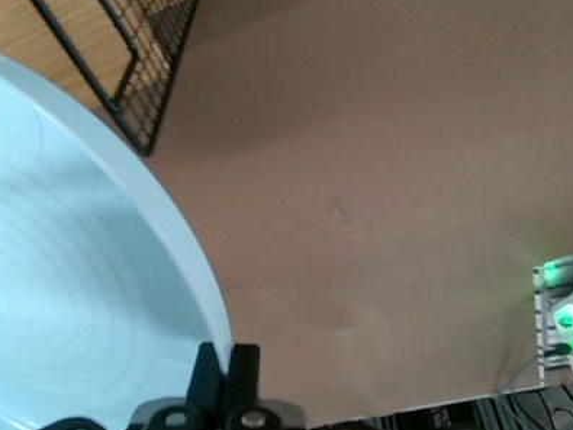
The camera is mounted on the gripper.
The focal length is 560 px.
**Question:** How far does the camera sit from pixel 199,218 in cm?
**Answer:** 61.0 cm

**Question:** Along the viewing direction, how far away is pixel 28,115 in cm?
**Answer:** 14.3 cm

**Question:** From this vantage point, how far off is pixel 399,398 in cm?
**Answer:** 85.9 cm

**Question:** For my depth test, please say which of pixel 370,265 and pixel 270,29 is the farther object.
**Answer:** pixel 370,265

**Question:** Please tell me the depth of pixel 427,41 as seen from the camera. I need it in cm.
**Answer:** 47.8 cm

